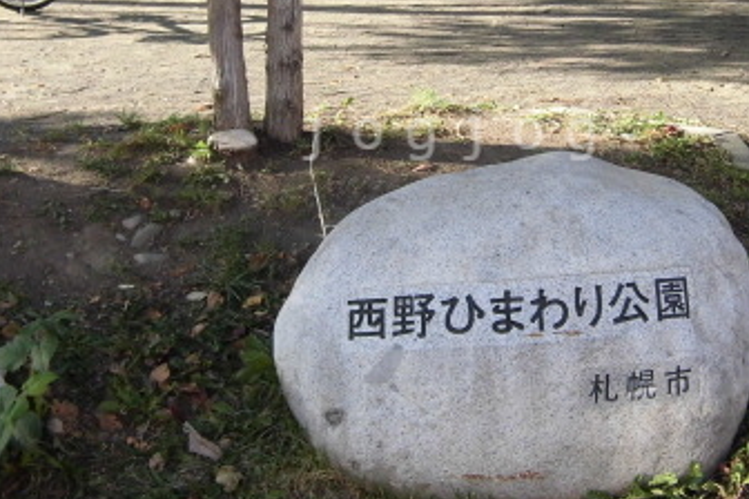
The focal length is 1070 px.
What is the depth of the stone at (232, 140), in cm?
398.6
